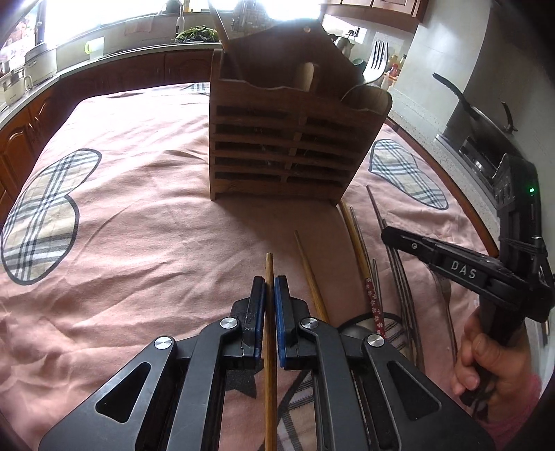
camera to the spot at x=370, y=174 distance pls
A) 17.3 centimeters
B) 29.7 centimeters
B
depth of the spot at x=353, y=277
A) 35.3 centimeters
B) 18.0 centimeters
B
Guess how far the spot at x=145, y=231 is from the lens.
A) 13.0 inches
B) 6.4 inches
B
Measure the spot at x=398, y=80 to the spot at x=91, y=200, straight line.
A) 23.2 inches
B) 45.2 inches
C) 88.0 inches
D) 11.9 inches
B
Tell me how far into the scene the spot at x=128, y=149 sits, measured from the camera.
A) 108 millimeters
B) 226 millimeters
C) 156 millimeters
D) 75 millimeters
B
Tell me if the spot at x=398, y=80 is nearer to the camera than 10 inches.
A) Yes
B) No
B
